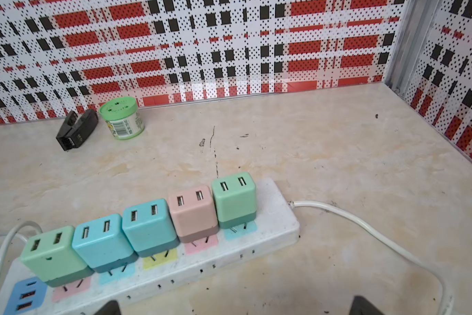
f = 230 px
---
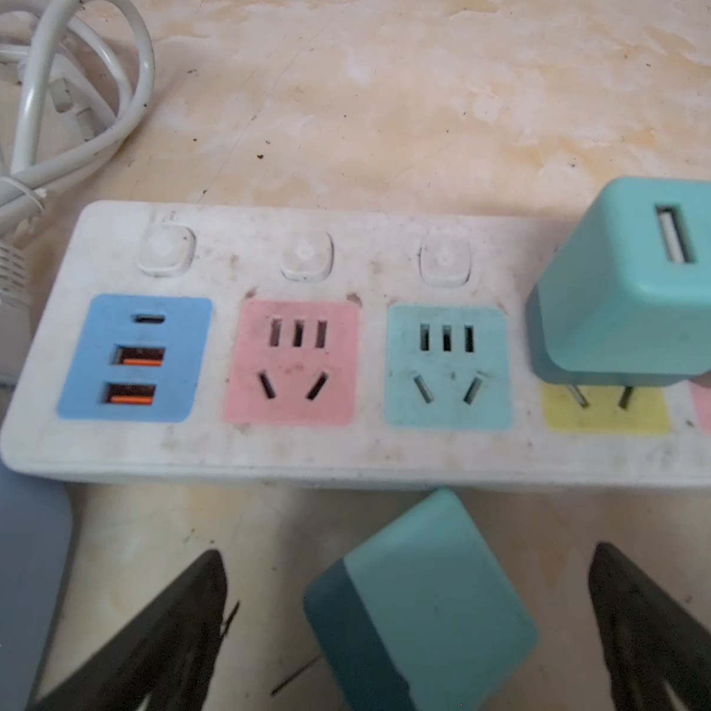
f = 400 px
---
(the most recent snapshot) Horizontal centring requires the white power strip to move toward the right.
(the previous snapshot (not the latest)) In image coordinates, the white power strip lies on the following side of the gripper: left.
